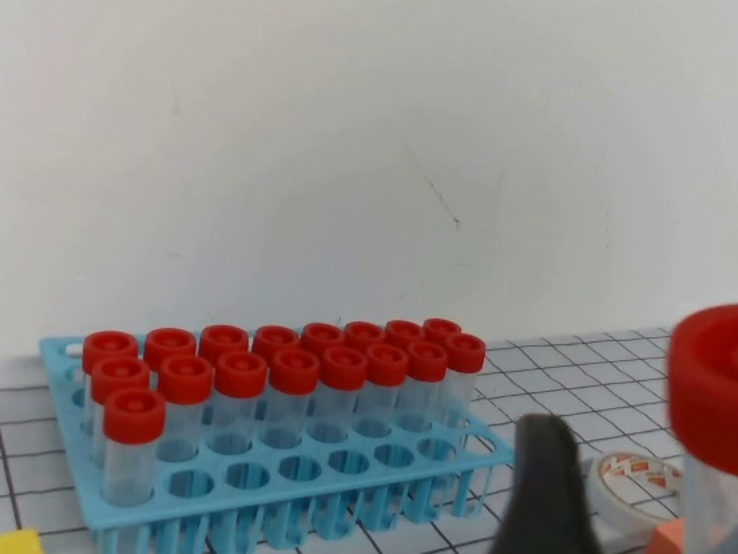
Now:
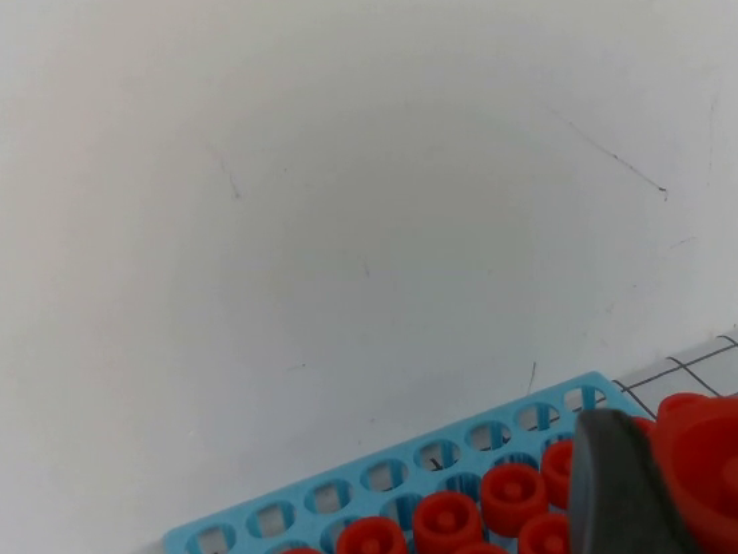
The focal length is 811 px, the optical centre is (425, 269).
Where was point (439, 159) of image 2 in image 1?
[317, 138]
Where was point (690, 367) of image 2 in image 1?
hidden
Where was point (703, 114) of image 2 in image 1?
[495, 175]
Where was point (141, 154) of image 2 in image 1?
[123, 56]
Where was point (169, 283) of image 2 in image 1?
[107, 154]
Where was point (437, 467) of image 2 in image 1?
hidden
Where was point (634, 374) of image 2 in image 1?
hidden
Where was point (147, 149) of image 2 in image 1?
[129, 55]
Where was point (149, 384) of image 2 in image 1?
[64, 225]
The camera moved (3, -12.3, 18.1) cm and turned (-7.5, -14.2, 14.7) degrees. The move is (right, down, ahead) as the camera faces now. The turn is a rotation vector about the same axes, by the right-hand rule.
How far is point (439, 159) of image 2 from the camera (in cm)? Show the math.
In image 1: (317, 138)
Lens distortion: small
Corrected for the turn = (317, 138) rotated by (7.5, 14.2, -14.7) degrees = (473, 35)
Shift in y = 35 - 159 = -124 px
Pixels from centre = 35 - 269 = -234 px
Depth = (focal length * move down - pixels from centre * move ahead) / shift = (811 * (-12.3) - (-234) * 18.1) / (-124) = (-9975.3 - (-4235.4)) / (-124) = -5739.9 / (-124) = 46.3 cm
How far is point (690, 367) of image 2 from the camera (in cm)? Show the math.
In image 1: hidden, so can't triangulate
Depth ~ 60.9 cm
